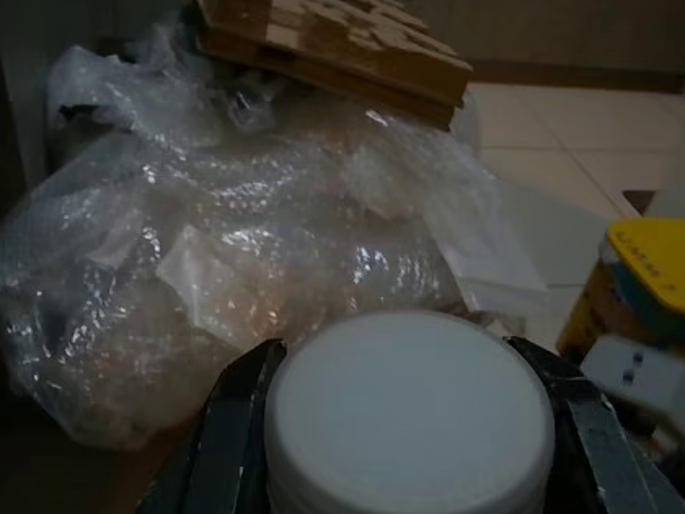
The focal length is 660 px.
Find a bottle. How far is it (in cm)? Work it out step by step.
Pixel: (411, 426)
Edges: (270, 492), (542, 496)
Size in the image = sqrt((542 - 270)**2 + (496 - 492)**2) = 272 px
True size ~ 3.1 cm
Distance = focal length * true size / size in the image = 660 * 3.1 / 272 = 7.5 cm
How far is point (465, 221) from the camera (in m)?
0.80
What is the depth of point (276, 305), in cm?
62.6
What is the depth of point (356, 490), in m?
0.07
